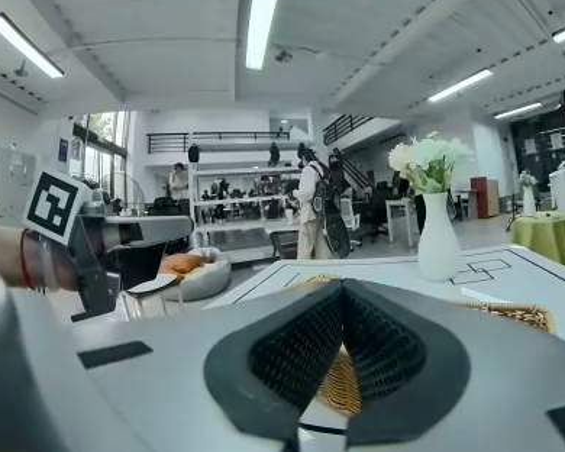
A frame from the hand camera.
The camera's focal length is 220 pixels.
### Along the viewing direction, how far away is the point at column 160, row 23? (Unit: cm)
I'd estimate 174 cm.

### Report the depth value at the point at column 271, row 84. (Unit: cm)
It's about 330 cm away.

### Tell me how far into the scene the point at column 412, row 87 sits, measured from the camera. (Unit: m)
I'd say 3.09 m.

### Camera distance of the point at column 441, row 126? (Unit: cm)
That's 398 cm.

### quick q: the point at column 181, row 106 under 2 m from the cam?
no

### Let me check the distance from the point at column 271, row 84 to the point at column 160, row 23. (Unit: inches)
~80 in

